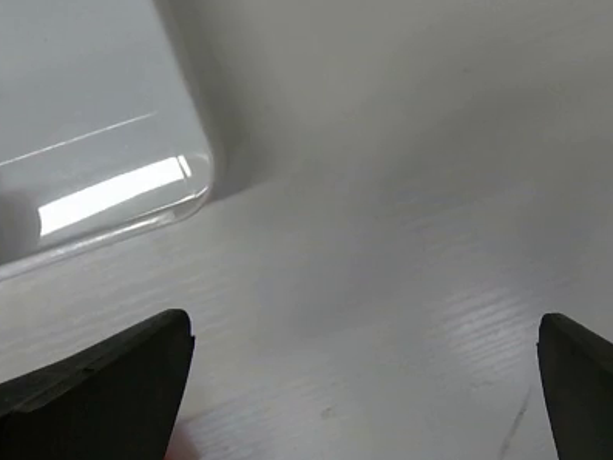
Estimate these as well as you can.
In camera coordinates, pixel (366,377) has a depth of 26.6 cm.
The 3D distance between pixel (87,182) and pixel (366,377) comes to 14.0 cm.
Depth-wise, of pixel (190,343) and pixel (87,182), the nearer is pixel (190,343).
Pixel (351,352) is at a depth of 26.4 cm.
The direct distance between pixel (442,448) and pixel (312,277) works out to 10.2 cm.
